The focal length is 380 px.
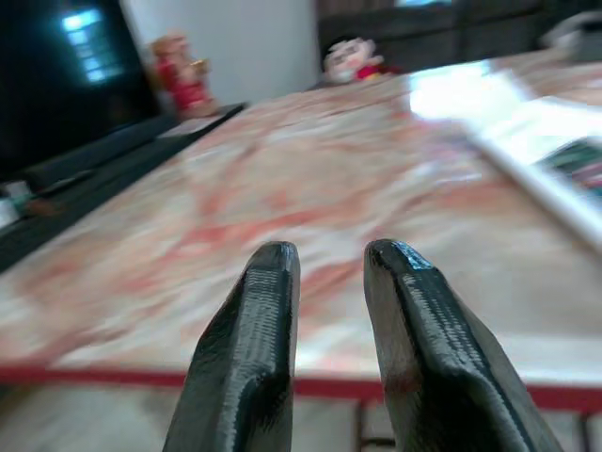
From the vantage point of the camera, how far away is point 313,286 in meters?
0.245

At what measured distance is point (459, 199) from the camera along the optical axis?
0.304 m

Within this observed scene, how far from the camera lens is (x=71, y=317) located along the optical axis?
10.85 inches

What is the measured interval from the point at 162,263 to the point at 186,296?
6.6cm

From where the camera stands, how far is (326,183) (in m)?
0.395

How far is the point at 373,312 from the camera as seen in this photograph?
3.70 inches

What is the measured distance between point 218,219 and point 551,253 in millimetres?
273

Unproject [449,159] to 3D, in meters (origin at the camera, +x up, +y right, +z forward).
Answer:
(0.064, 0.145, 0.380)

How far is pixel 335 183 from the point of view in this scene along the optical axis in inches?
15.37

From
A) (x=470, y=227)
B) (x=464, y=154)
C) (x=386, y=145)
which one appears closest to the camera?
(x=470, y=227)

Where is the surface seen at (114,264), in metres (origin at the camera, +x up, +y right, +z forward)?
(-0.036, -0.168, 0.340)

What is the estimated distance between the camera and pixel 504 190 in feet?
0.985

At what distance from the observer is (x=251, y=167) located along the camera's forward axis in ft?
1.645

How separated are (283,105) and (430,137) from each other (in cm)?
47.0

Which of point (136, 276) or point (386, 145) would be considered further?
point (386, 145)

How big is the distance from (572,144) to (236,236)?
0.879ft

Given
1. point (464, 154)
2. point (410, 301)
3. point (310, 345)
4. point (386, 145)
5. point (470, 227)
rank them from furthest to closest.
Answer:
point (386, 145)
point (464, 154)
point (470, 227)
point (310, 345)
point (410, 301)

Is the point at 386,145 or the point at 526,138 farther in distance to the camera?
the point at 386,145

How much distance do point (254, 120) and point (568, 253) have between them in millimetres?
664

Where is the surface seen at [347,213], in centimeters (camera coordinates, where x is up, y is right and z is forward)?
(0.9, 3.8, 32.5)

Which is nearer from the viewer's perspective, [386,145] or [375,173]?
[375,173]

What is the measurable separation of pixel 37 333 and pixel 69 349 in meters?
0.044

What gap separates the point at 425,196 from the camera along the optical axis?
0.322 meters
